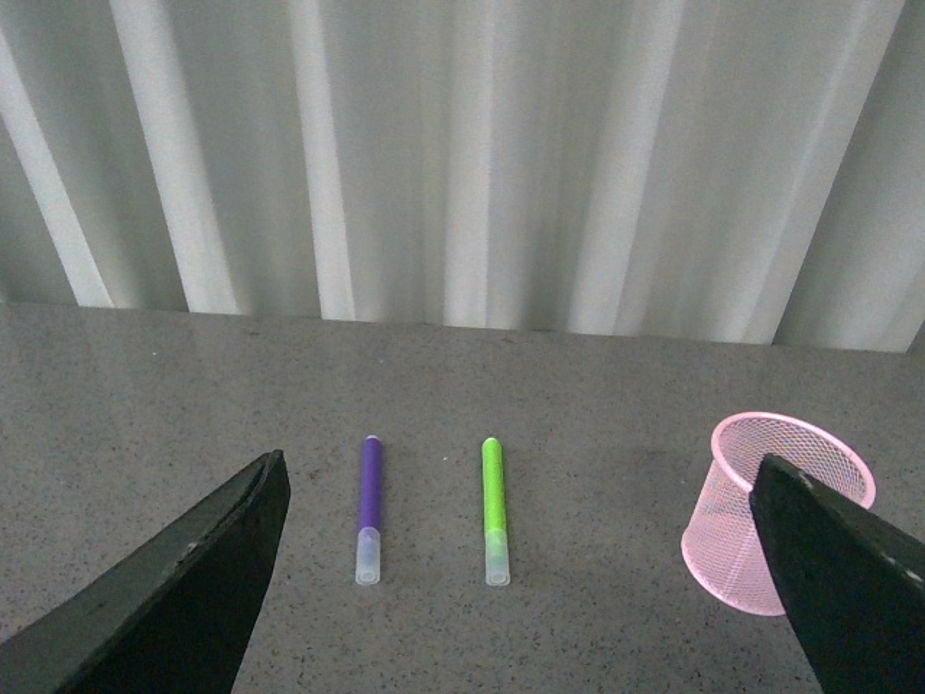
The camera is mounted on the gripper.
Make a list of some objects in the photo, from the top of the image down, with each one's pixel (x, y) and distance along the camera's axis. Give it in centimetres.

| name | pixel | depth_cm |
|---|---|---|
| purple marker | [367, 561] | 37.8 |
| green marker | [497, 573] | 37.8 |

